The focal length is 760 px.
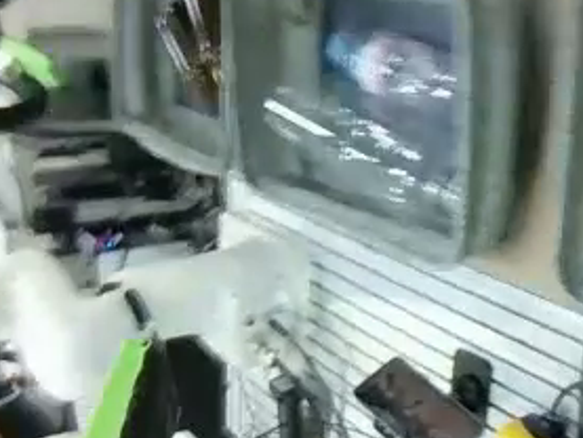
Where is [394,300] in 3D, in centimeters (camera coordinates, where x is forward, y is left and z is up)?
(94.1, -12.7, -10.2)

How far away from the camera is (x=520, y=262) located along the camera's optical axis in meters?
0.589

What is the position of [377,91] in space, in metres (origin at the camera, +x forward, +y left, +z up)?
(0.641, -0.073, 0.108)

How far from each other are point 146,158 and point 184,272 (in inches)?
65.99

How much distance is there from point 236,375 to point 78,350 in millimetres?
377

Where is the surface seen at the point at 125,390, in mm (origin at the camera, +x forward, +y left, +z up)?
(125, 28, -29)

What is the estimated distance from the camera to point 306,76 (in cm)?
75.0

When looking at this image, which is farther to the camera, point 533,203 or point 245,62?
point 245,62

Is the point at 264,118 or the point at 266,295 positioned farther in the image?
the point at 266,295

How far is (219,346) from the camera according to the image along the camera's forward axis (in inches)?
44.05

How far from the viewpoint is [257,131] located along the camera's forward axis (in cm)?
74.9

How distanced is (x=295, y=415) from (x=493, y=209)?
0.659m

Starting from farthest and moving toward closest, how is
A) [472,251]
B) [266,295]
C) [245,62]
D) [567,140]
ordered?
[266,295], [245,62], [472,251], [567,140]

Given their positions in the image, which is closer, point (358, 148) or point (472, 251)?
point (472, 251)

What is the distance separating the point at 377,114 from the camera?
2.282ft

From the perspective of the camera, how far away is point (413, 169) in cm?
66.5

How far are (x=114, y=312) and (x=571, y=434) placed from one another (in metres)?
0.605

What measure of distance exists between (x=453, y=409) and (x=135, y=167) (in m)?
2.093

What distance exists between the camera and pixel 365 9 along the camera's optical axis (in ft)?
2.251

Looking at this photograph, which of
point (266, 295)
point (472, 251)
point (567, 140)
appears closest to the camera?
point (567, 140)

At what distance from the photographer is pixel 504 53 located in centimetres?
50.2

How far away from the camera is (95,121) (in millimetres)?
2438
